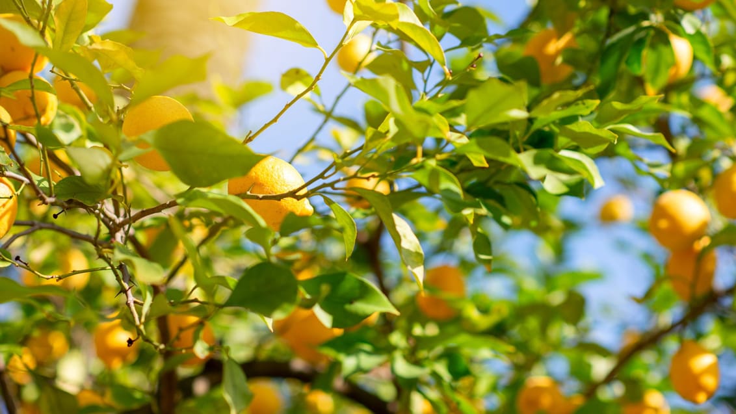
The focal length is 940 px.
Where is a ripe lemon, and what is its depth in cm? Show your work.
Pixel: (272, 184)
Edge pixels: (246, 173), (311, 214)
Span in the image = √((311 − 246)² + (214 − 173)²) = 77 px
Actual span ≈ 6.8 cm
Distance from the camera = focal length × actual span ÷ span in the image = 940 × 6.8 ÷ 77 = 83.0 cm
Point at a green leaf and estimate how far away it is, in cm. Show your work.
Pixel: (202, 153)
Edge pixels: (153, 139), (251, 167)
Span in the image = √((251 − 153)² + (167 − 139)²) = 102 px
Actual span ≈ 7.3 cm
Distance from the camera = focal length × actual span ÷ span in the image = 940 × 7.3 ÷ 102 = 67.3 cm
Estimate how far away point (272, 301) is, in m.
0.72
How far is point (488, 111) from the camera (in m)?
0.75
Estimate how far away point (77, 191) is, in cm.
79.3
